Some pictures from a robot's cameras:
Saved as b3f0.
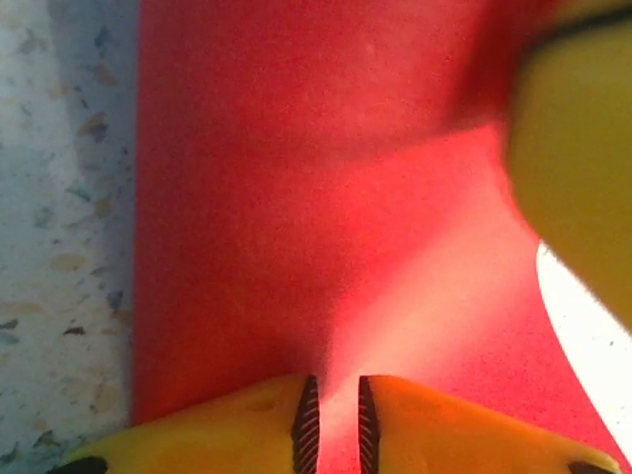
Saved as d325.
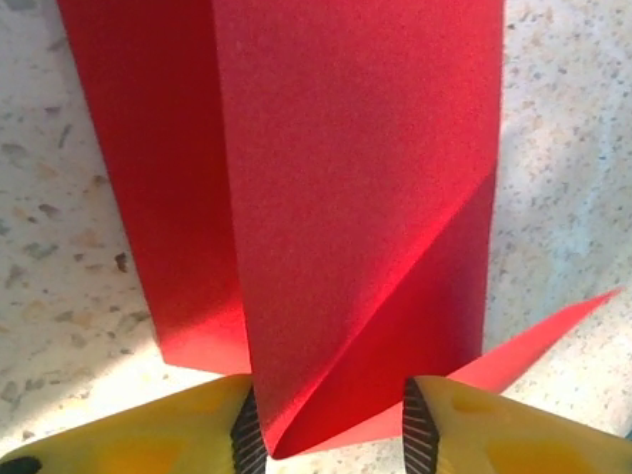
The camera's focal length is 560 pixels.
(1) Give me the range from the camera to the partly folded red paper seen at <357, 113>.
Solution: approx. 10.2 centimetres
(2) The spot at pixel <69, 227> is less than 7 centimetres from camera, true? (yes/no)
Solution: no
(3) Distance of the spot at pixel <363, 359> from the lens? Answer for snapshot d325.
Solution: approx. 12.6 centimetres
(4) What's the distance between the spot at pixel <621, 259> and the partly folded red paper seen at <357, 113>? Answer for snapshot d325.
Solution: approx. 19.1 centimetres
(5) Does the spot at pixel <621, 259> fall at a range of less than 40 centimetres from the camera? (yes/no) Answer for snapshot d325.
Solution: yes
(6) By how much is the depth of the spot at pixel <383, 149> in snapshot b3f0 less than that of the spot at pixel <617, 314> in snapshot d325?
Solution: 18.2 centimetres
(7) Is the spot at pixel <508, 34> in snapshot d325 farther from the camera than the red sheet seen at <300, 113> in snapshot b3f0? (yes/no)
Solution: yes
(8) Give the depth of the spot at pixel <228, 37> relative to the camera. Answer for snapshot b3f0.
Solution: approx. 6.4 centimetres
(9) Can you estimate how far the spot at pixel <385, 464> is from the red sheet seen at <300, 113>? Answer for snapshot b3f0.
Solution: approx. 4.4 centimetres
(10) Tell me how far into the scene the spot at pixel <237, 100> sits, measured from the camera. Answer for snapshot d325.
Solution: approx. 8.3 centimetres
